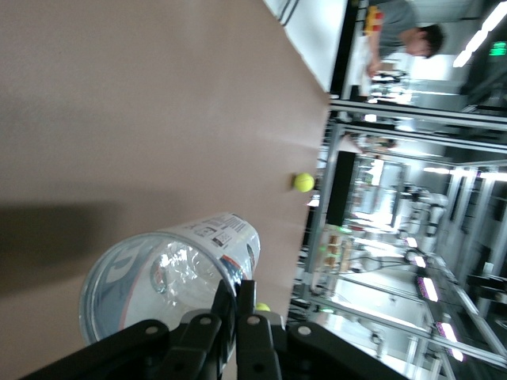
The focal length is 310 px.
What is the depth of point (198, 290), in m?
0.21
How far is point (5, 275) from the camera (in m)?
0.25
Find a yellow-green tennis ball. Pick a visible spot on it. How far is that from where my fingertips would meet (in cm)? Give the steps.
Where the fingertips would meet: pixel (236, 309), depth ≈ 16.4 cm
Yellow-green tennis ball: pixel (303, 181), depth ≈ 104.0 cm
Ahead = object depth − fingertip depth = 104.0 − 16.4 = 87.6 cm
Right of the fingertips ≈ 17.2 cm
Down from the fingertips ≈ -10.2 cm
Total distance = √(ahead² + right² + down²) = √(87.6² + 17.2² + (-10.2)²) = 89.9 cm
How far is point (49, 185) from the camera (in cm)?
26.7
